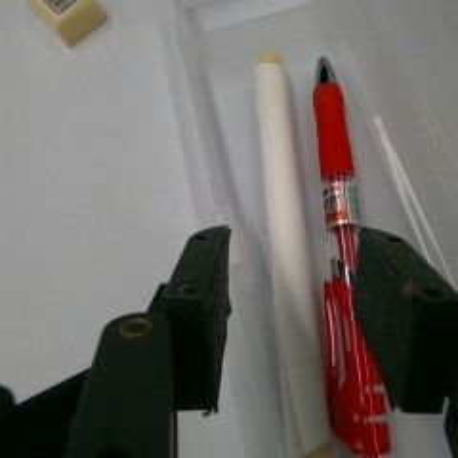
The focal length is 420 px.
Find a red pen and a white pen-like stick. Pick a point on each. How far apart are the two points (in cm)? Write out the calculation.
Red pen: at (357, 395), depth ≈ 11.4 cm
White pen-like stick: at (294, 298), depth ≈ 12.4 cm
Gap across the image ≈ 3.0 cm
Depth gap = 12.4 - 11.4 = 1.0 cm
Distance = √(gap across the image² + depth gap²) = √(3.0² + 1.0²) = 3.2 cm
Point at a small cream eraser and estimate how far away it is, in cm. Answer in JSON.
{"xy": [65, 21], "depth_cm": 18.4}
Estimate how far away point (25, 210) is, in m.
0.163
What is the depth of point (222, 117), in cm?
16.8
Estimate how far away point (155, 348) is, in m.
0.062
